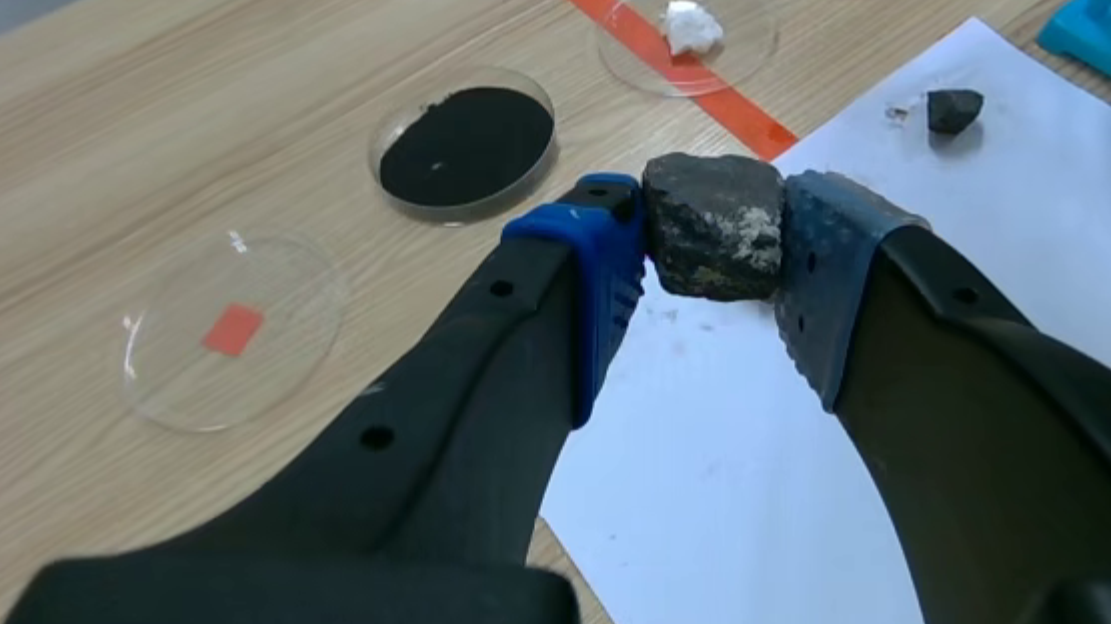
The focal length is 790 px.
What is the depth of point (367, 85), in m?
0.41
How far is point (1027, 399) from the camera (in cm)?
8.1
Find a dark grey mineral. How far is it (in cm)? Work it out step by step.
Position in the image: (715, 221)
Edge pixels: (713, 157), (713, 299)
Span in the image = 299 - 157 = 142 px
Real span ≈ 2.6 cm
Distance from the camera = focal length × real span / span in the image = 790 × 2.6 / 142 = 14.5 cm
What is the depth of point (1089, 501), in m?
0.07
